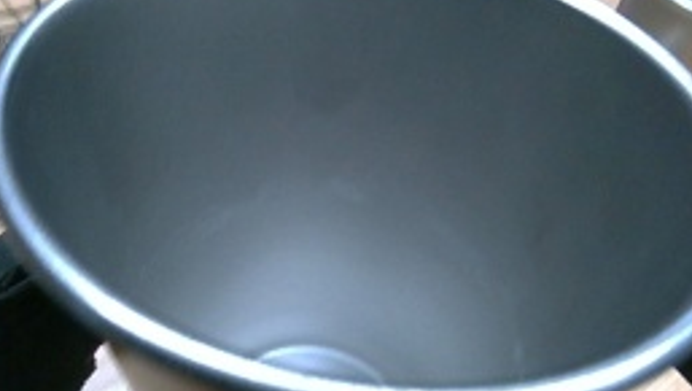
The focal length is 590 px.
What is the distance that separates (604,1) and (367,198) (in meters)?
0.317

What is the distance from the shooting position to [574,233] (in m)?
0.088

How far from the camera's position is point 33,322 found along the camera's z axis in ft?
0.220

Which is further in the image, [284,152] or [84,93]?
[284,152]

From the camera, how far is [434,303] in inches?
4.59

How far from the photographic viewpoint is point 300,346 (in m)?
0.133

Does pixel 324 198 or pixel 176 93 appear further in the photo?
pixel 324 198

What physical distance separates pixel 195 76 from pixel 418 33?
3.7cm

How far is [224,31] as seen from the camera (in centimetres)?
9.1

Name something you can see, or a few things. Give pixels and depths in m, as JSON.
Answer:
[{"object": "cup", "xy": [356, 208], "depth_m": 0.115}]

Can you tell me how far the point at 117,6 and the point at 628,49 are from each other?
6.7 cm

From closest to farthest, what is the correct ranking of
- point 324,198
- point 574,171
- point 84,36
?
point 84,36
point 574,171
point 324,198

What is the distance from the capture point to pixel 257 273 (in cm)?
12.0

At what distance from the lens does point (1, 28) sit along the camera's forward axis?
262 mm

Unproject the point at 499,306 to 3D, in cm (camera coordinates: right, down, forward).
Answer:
(2.7, 1.9, 10.4)

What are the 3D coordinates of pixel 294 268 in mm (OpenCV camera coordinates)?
(-11, 15, 122)

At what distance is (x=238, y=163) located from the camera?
104mm
